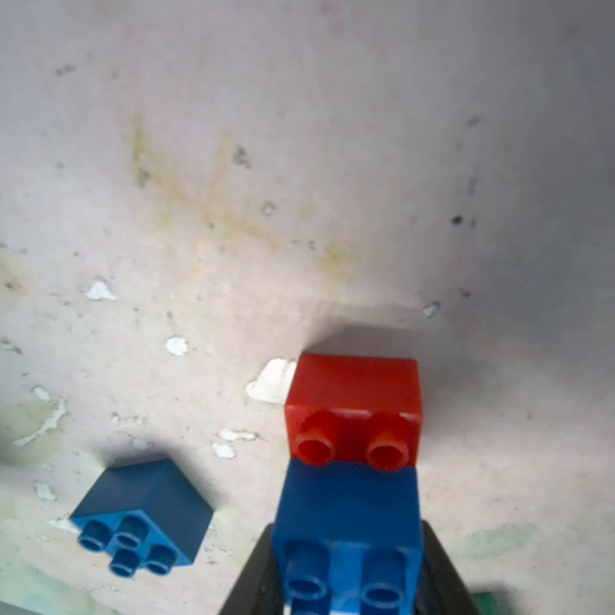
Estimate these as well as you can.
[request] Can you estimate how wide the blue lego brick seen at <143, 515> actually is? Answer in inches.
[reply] about 1.8 in
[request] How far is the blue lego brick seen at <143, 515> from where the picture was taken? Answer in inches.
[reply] about 4.5 in
